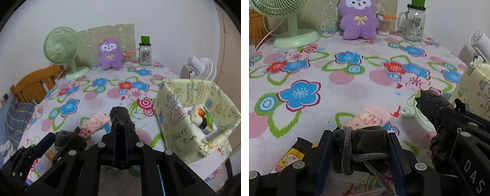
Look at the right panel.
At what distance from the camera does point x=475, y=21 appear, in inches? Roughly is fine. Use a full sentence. From the viewpoint of this photo, point x=475, y=21 is 28 inches away.
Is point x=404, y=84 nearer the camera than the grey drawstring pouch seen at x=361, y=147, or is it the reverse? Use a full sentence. Comparing how far point x=404, y=84 and the grey drawstring pouch seen at x=361, y=147 are from the camera, the nearer is the grey drawstring pouch seen at x=361, y=147.
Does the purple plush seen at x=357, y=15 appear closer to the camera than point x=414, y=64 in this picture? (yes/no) no
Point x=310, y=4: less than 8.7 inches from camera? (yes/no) no
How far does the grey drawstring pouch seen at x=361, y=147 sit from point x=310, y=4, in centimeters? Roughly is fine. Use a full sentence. The distance of point x=310, y=4 from the grey drawstring pouch seen at x=361, y=147 is about 63 centimeters.
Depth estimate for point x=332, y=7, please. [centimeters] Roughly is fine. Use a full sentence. Looking through the camera, point x=332, y=7 is about 56 centimeters away.
